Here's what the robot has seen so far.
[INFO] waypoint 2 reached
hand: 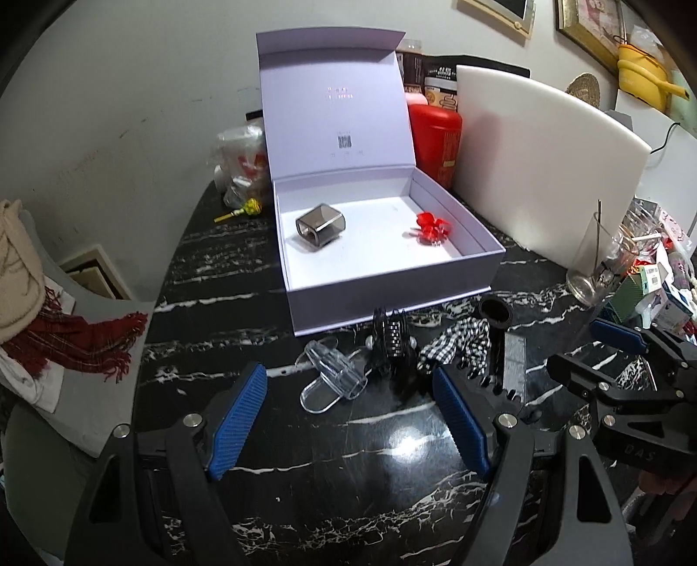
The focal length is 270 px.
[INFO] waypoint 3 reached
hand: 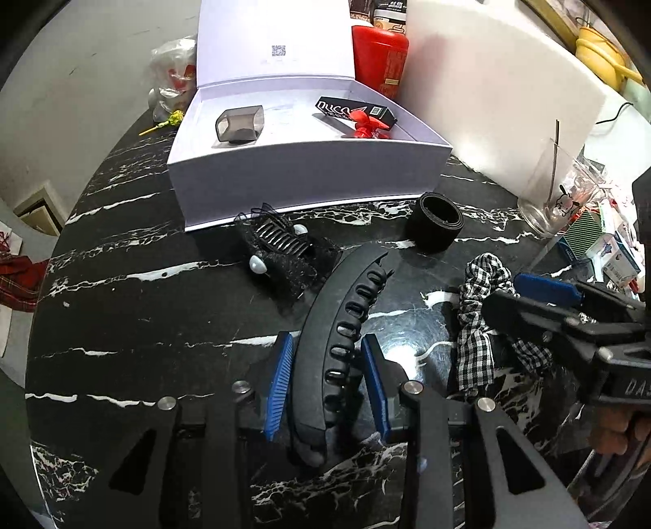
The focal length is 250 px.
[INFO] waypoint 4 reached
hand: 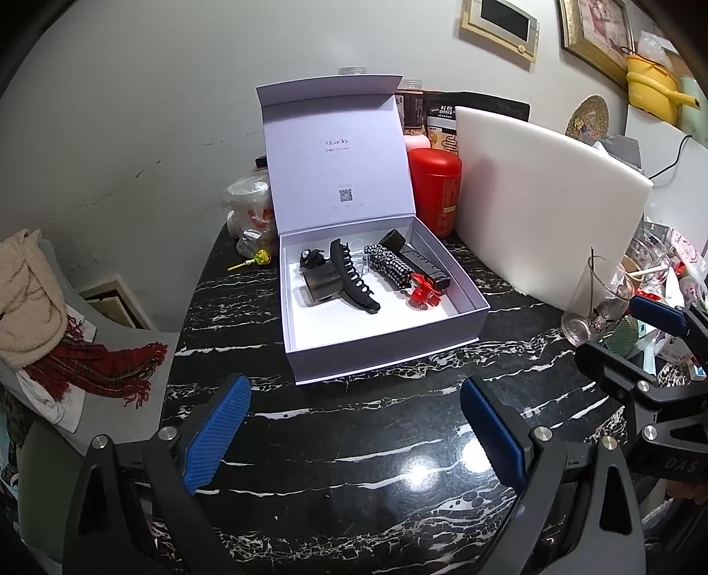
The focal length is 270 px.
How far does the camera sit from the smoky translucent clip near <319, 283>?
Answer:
I'd estimate 35.2 centimetres.
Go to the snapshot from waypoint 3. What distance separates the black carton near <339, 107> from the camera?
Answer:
The black carton near <339, 107> sits about 25.9 centimetres away.
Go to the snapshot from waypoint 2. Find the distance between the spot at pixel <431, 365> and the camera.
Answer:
Close to 17.1 centimetres.
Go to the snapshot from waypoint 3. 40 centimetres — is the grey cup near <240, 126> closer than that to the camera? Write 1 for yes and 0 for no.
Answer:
1
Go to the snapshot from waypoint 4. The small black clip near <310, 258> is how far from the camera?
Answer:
Estimated at 38.6 centimetres.
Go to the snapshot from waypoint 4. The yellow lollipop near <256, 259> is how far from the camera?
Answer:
I'd estimate 43.2 centimetres.
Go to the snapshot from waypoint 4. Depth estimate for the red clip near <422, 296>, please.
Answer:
Maybe 34.6 centimetres.
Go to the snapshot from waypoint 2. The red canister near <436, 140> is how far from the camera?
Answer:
That's 35.6 centimetres.
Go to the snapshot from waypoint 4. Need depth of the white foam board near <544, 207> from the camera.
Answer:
Depth: 28.3 centimetres.
